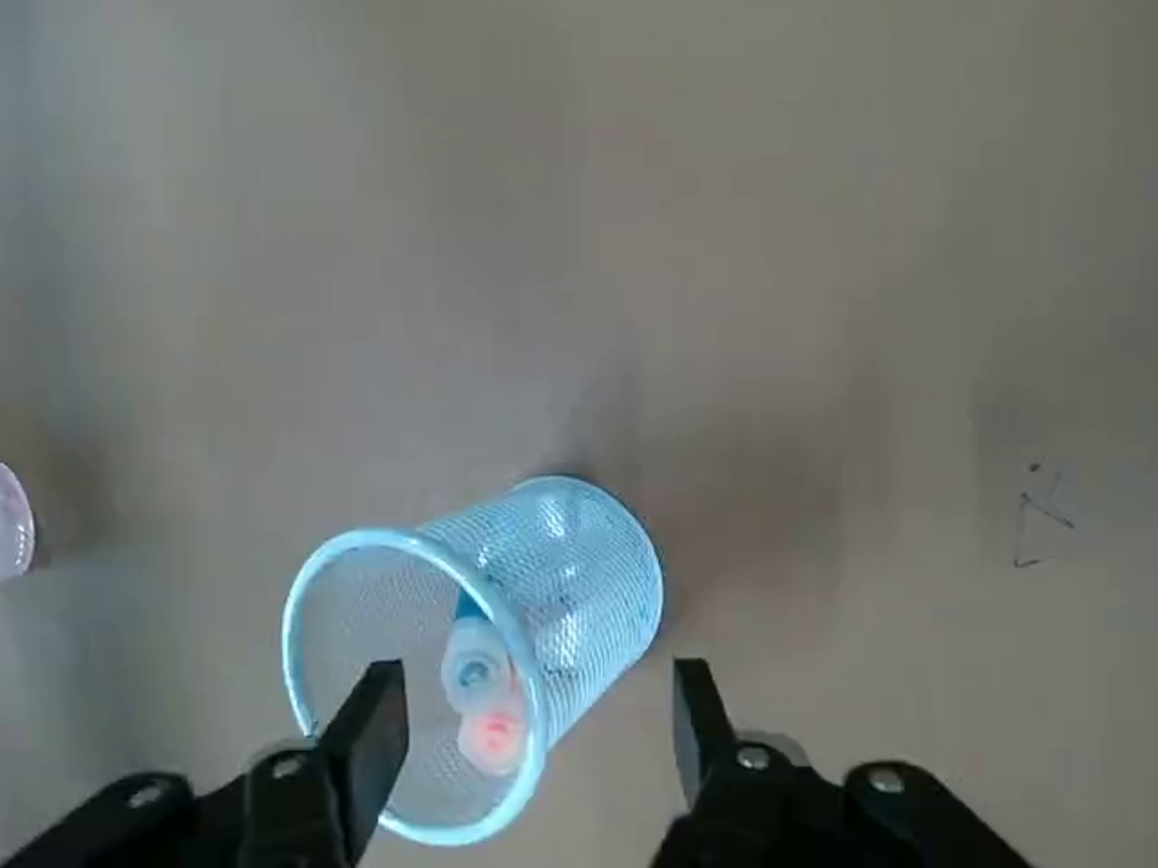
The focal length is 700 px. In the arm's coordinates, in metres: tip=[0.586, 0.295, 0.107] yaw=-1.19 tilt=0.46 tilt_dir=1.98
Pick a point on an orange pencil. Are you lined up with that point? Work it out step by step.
Orange pencil: pixel (487, 736)
Spot straight below the gripper: (688, 556)
Error right in the image ≈ -0.028 m
Error up in the image ≈ -0.031 m
Image right, in the arm's axes = (cos(yaw), sin(yaw)) = (cos(-1.19), sin(-1.19)) = (0.372, -0.928)
Image up, in the arm's axes = (-sin(yaw), cos(yaw)) = (0.928, 0.372)
Move = error right · image right + error up · image up = -0.028 · (0.372, -0.928) + (-0.031) · (0.928, 0.372) = (-0.039, 0.014) m
New position = tip + move = (0.586, 0.295) + (-0.039, 0.014) = (0.547, 0.309) m
Length of the move = √((-0.039)² + 0.014²) = 0.041 m
Lined up (within 0.02 m)? 0.041 ≥ 0.02, so no
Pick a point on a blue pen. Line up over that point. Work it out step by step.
Blue pen: pixel (471, 671)
Spot straight below the gripper: (688, 556)
Error right in the image ≈ -0.033 m
Error up in the image ≈ -0.012 m
Image right, in the arm's axes = (cos(yaw), sin(yaw)) = (cos(-1.19), sin(-1.19)) = (0.372, -0.928)
Image up, in the arm's axes = (-sin(yaw), cos(yaw)) = (0.928, 0.372)
Move = error right · image right + error up · image up = -0.033 · (0.372, -0.928) + (-0.012) · (0.928, 0.372) = (-0.023, 0.026) m
New position = tip + move = (0.586, 0.295) + (-0.023, 0.026) = (0.563, 0.321) m
Length of the move = √((-0.023)² + 0.026²) = 0.035 m
Lined up before moving (within 0.02 m)? 0.035 ≥ 0.02, so no
